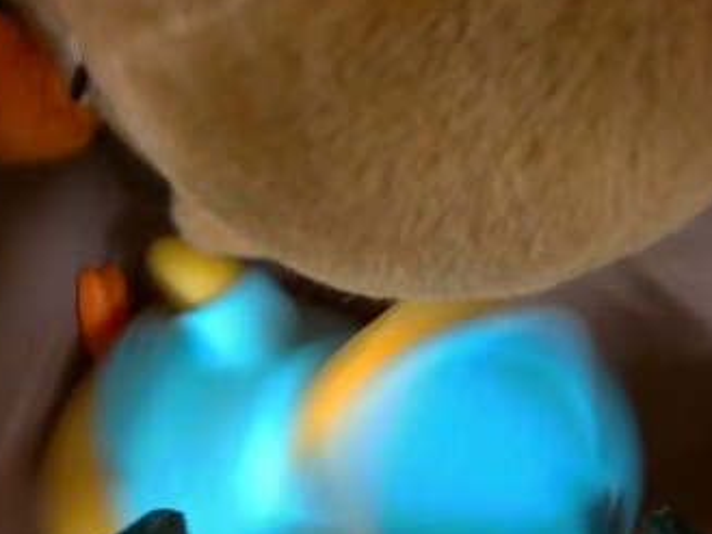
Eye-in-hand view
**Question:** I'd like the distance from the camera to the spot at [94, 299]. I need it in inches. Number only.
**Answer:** 5.5

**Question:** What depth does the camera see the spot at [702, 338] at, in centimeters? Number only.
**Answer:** 13.5

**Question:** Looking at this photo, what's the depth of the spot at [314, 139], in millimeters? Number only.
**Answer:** 65

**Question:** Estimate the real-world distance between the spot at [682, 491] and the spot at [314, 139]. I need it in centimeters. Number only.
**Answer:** 12.2

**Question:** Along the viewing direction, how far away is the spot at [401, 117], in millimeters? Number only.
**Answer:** 62

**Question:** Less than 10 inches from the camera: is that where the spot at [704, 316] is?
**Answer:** Yes.

